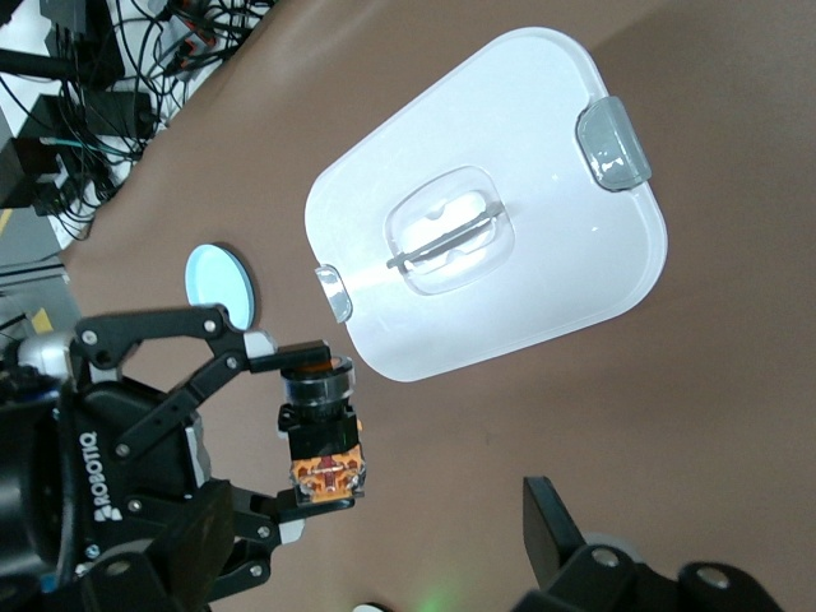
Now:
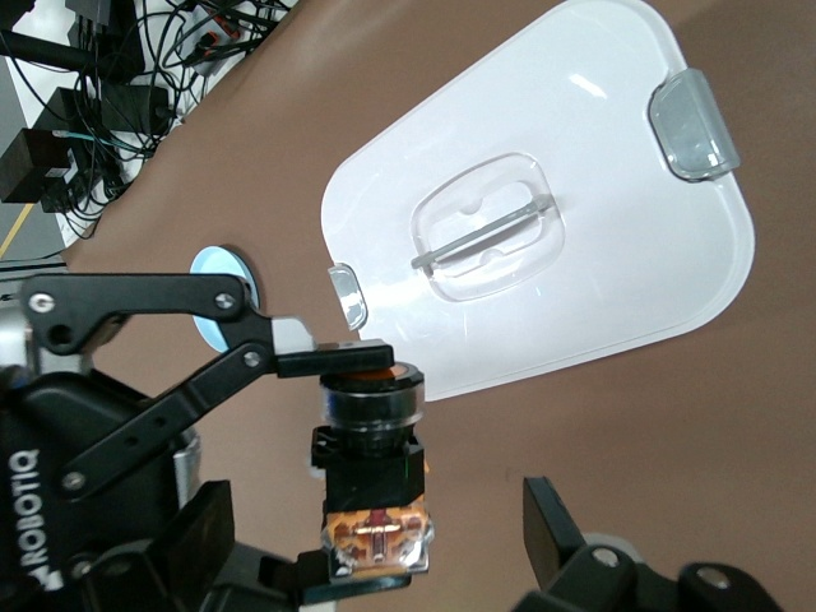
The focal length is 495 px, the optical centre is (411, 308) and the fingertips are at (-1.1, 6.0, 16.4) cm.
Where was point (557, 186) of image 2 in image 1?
[506, 195]
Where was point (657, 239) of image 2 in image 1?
[588, 239]
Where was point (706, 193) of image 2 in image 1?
[625, 201]
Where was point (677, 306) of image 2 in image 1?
[607, 295]
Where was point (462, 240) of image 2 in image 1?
[430, 243]
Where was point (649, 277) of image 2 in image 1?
[584, 271]
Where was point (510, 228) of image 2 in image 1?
[469, 232]
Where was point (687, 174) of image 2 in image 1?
[609, 185]
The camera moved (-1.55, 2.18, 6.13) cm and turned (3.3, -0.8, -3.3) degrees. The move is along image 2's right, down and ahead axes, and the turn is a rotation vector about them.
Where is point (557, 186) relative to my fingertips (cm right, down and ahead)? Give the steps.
Match in image 1: (506, 195)
Lens distortion: small
Without the rotation = (506, 195) rotated by (-3.3, 0.8, 3.3) degrees = (518, 230)
Shift in y = 230 - 186 = 44 px
Pixels from centre = 230 - 308 = -78 px
Depth = (focal length * move down - pixels from centre * move ahead) / shift = (495 * 2.18 - (-78) * 6.13) / 44 = (1079.1 - (-478.14)) / 44 = 1557.24 / 44 = 35.4 cm
Right of the camera = (x - centre x) * depth / focal length = (557 - 411) * 35.4 / 495 = 10.4 cm
Down from the camera = (y - centre y) * depth / focal length = (186 - 308) * 35.4 / 495 = -8.7 cm
Offset = (right, down, depth) - fingertips = (10.4, -8.7, 35.4) - (-1.1, 6.0, 16.4) = (11.5, -14.7, 19.0) cm
If I closed now, would that point be between the fingertips? no
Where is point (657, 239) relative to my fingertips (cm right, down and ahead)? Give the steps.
Match in image 1: (588, 239)
Lens distortion: small
Without the rotation = (588, 239) rotated by (-3.3, 0.8, 3.3) degrees = (598, 278)
Shift in x = 598 - 657 = -59 px
Pixels from centre = 598 - 411 = 187 px
Depth = (focal length * move right - pixels from centre * move ahead) / shift = (495 * (-1.55) - 187 * 6.13) / (-59) = (-767.25 - 1146.31) / (-59) = -1913.56 / (-59) = 32.4 cm
Right of the camera ≈ 16.2 cm
Down from the camera ≈ -4.6 cm
Offset = (right, down, depth) - fingertips = (16.2, -4.6, 32.4) - (-1.1, 6.0, 16.4) = (17.3, -10.6, 16.0) cm
If I closed now, would that point be between the fingertips? no
